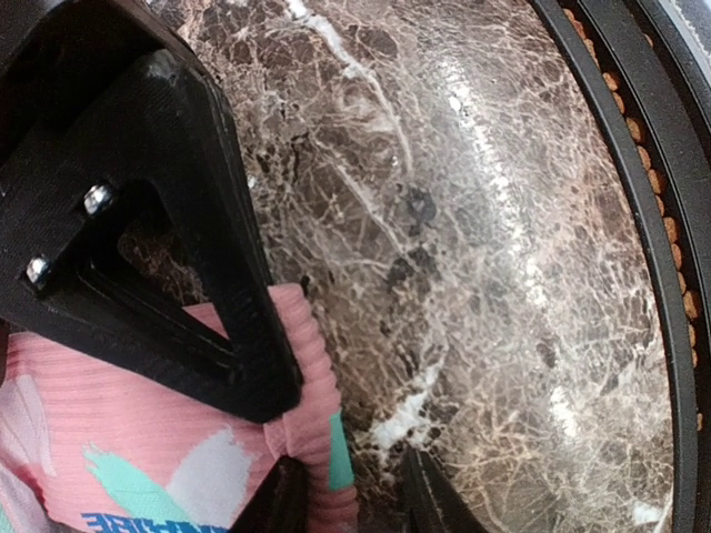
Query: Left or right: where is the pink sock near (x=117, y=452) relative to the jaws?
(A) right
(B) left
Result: (B) left
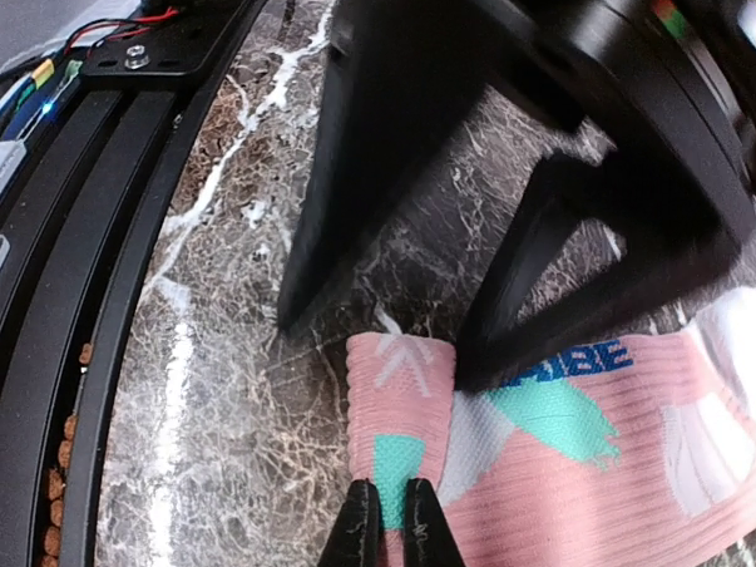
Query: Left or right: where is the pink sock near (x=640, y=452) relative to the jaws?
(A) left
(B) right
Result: (B) right
